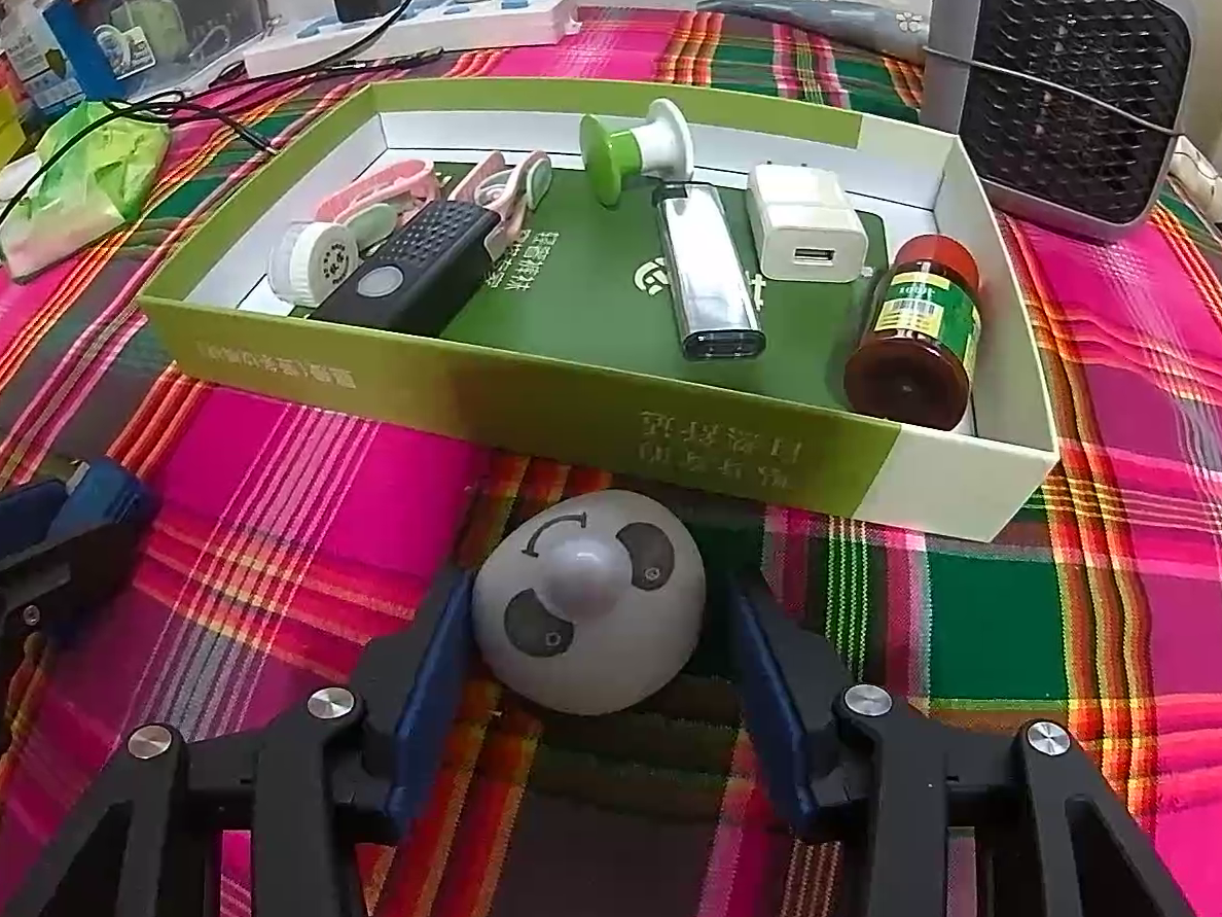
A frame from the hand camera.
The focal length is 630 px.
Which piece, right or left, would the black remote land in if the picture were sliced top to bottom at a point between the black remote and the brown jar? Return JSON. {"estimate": "left"}
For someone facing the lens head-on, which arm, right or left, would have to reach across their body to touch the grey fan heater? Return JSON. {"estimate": "right"}
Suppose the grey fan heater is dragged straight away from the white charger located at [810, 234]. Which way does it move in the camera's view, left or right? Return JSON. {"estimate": "right"}
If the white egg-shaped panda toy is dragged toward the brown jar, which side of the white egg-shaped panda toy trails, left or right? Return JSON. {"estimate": "left"}
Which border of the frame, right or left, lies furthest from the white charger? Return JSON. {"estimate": "left"}
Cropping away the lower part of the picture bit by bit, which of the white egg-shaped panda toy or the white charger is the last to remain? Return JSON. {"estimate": "the white charger"}
